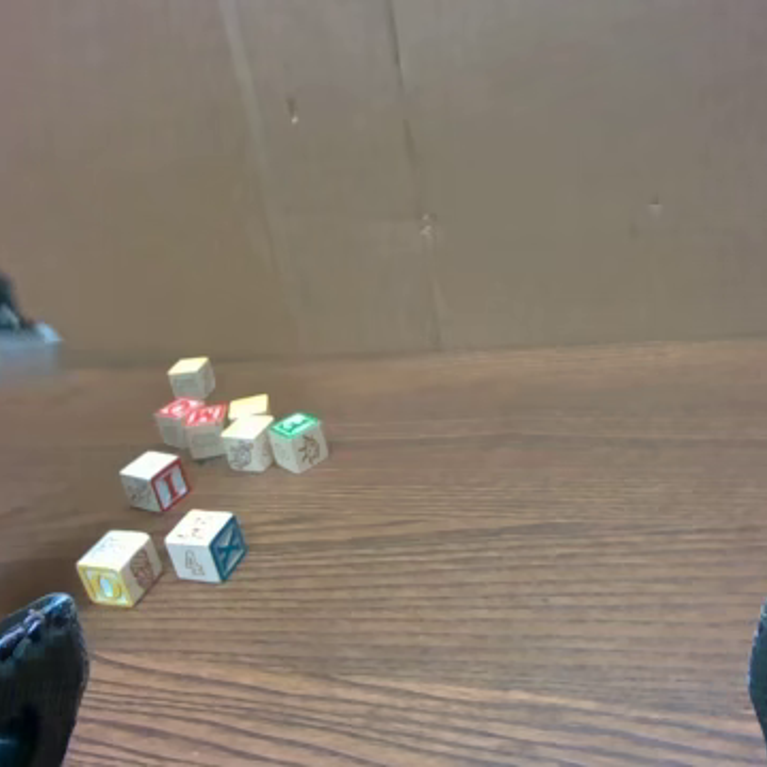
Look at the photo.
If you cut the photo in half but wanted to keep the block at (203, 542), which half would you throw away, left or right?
Right

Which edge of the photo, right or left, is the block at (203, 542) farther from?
Right

